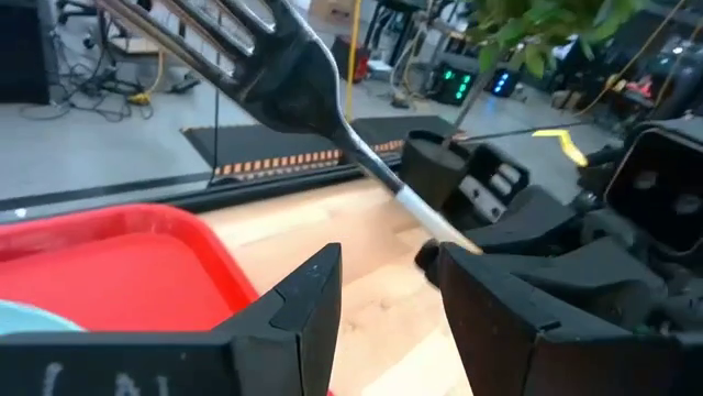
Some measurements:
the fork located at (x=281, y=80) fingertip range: 61 mm
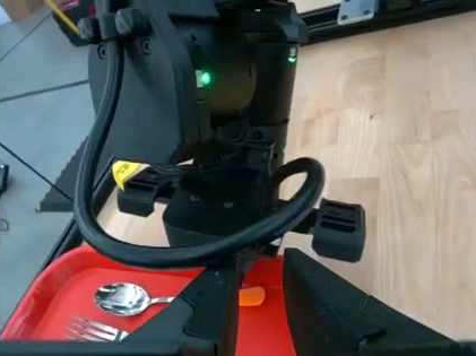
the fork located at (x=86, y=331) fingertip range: 322 mm
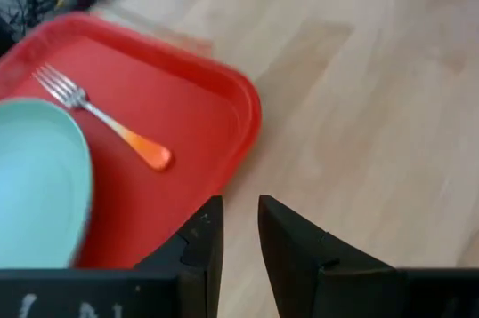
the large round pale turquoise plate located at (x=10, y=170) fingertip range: 290 mm
